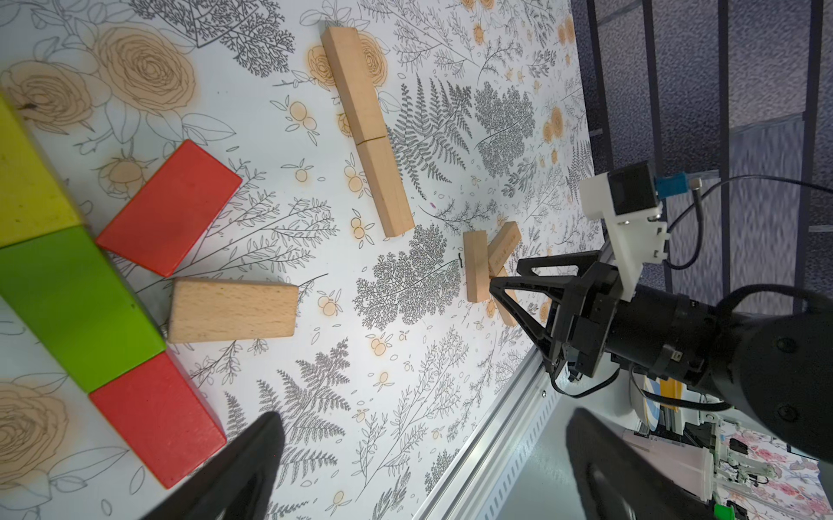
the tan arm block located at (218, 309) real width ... 30 mm
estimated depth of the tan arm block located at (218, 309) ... 152 mm
